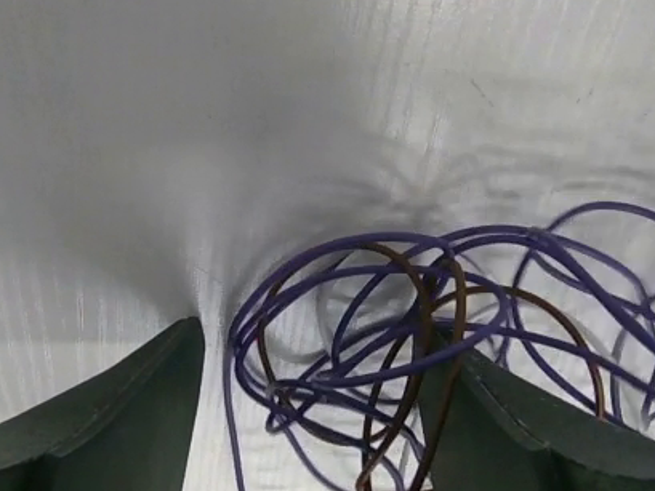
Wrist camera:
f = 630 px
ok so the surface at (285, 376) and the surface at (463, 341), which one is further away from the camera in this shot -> The surface at (285, 376).
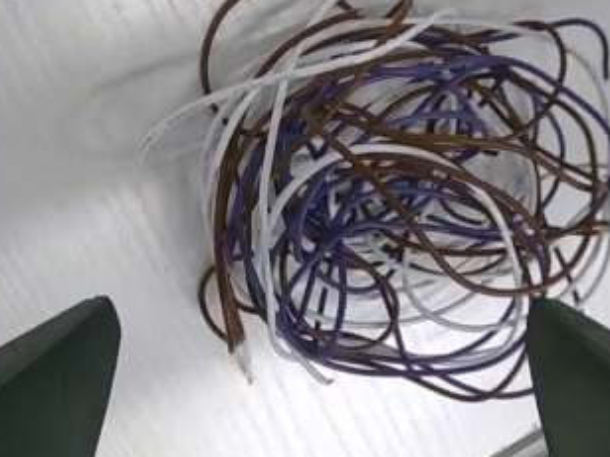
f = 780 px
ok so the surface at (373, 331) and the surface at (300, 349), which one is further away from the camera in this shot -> The surface at (373, 331).
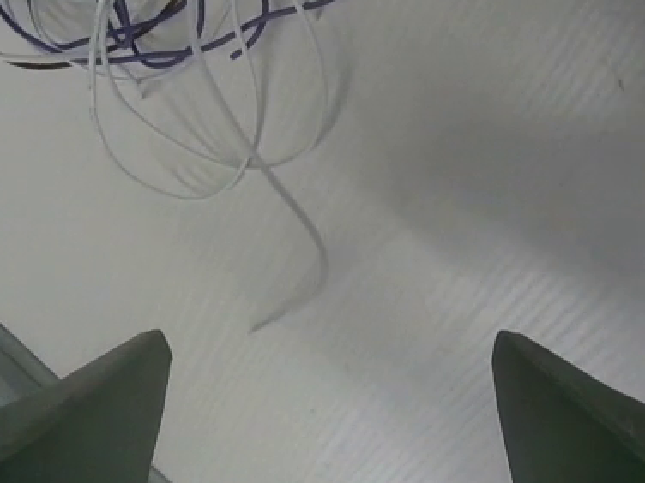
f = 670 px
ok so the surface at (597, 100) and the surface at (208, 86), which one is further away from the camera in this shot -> The surface at (208, 86).
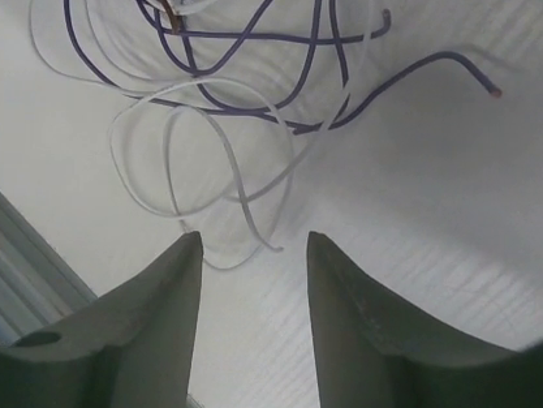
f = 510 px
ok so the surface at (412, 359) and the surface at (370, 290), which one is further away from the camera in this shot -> The surface at (370, 290).
